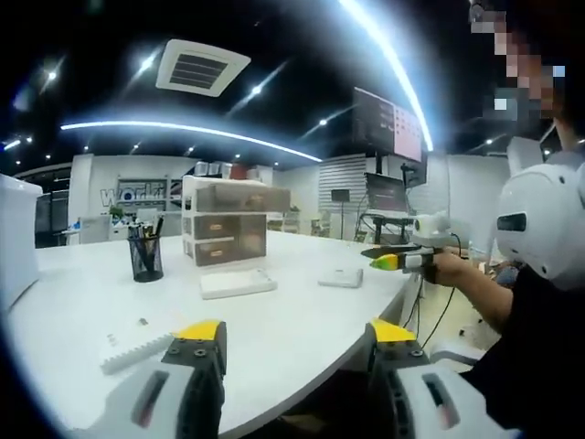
Input: how far away is the spot at (197,358) from the camera in this shot
Answer in meters.
Output: 0.06
Input: What is the distance between the camera and the spot at (170,120), in meters?
Output: 2.66
Input: What's the camera's distance to the spot at (178,97), in meters?
Output: 2.08
Input: From where the camera stands, is the spot at (345,71) or the spot at (398,252) closer?
Output: spot at (398,252)
Input: Using depth, how far is the spot at (242,144) from the spot at (290,98), in meters?
Output: 2.32
Input: Out of the spot at (242,144) and the spot at (290,98), which is closer in?
Output: spot at (290,98)
Input: Tell me how far it is between the spot at (178,97) and the spot at (197,358). Answer in meters.
Output: 3.50
Input: distance the spot at (345,71) and the spot at (398,252)
Answer in meters.
Output: 2.71
